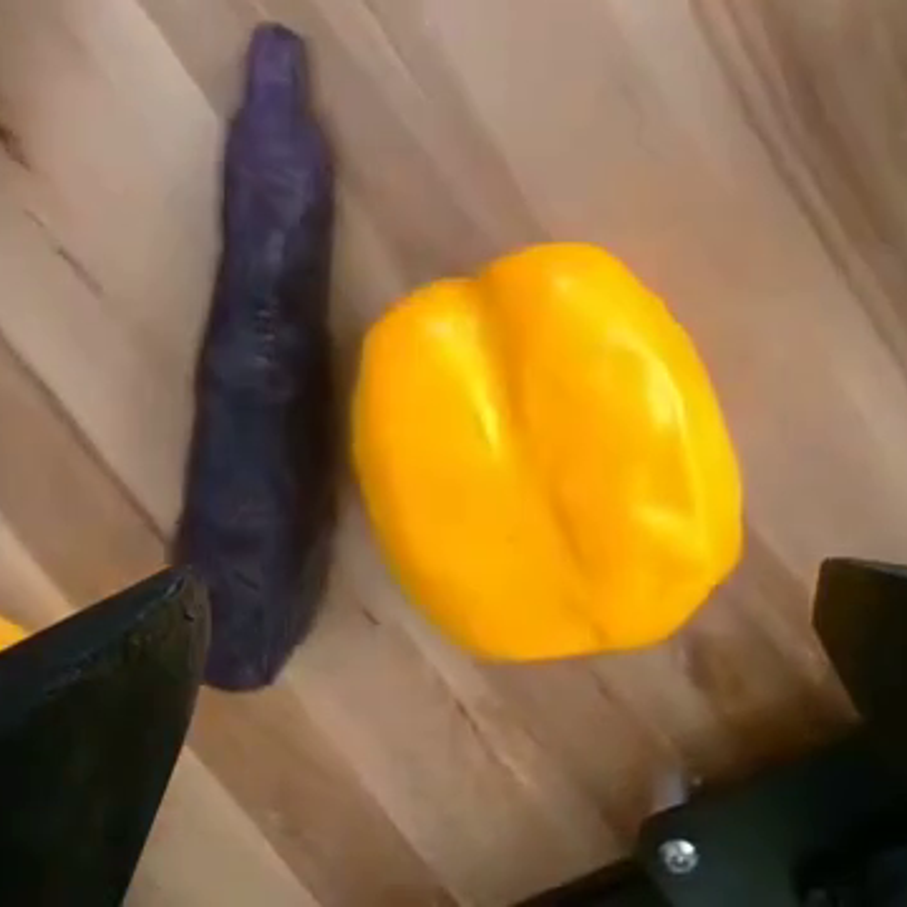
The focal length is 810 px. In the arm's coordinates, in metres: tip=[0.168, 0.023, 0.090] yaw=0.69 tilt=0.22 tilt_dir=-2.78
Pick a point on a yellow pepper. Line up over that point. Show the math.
Yellow pepper: pixel (550, 452)
Where the gripper would land: (547, 498)
Gap right in the image: about 0.001 m
Gap up in the image: about 0.009 m
Image right, in the arm's axes = (cos(yaw), sin(yaw)) = (cos(0.69), sin(0.69)) = (0.771, 0.637)
Image up, in the arm's axes = (-sin(yaw), cos(yaw)) = (-0.637, 0.771)
Move = gap right * image right + gap up * image up = 0.001 * (0.771, 0.637) + 0.009 * (-0.637, 0.771) = (-0.005, 0.008) m
Goal = tip + move = (0.168, 0.023) + (-0.005, 0.008) = (0.163, 0.031) m
Length of the move = sqrt((-0.005)^2 + 0.008^2) = 0.009 m
Lined up before moving (within 0.02 m)? 0.009 < 0.02, so yes
